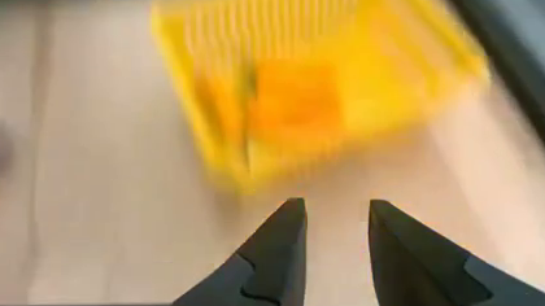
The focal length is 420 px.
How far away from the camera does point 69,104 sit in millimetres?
270

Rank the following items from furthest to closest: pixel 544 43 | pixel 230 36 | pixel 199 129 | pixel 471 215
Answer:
pixel 544 43
pixel 230 36
pixel 471 215
pixel 199 129

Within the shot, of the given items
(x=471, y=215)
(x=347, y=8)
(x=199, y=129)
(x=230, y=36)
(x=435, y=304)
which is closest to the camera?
(x=435, y=304)

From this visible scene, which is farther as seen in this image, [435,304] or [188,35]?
[188,35]

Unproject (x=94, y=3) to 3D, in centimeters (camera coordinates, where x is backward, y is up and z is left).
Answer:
(-31.5, 11.0, 13.1)

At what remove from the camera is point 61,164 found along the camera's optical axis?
24.9 cm

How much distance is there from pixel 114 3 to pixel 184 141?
0.135 metres

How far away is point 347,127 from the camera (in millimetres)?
205

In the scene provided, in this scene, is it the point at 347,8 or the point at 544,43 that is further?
the point at 544,43

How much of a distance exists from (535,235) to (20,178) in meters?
0.292

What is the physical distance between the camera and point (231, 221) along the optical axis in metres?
0.232

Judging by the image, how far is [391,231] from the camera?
3.38 inches

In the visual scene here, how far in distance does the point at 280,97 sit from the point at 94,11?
6.41 inches

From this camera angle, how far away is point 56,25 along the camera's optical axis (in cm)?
30.3

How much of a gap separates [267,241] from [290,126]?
16.3 centimetres

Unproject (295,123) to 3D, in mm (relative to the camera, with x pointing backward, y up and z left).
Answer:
(-240, 17, -13)

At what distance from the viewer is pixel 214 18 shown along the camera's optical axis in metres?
0.251

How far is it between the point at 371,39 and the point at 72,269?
9.12 inches

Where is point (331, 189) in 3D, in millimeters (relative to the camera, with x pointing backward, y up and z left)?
(-241, -21, -34)

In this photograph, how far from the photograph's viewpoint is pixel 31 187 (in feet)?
0.793

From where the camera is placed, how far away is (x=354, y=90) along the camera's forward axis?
27.3 centimetres

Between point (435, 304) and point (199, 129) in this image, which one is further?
point (199, 129)

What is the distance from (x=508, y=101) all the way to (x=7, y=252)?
311 millimetres
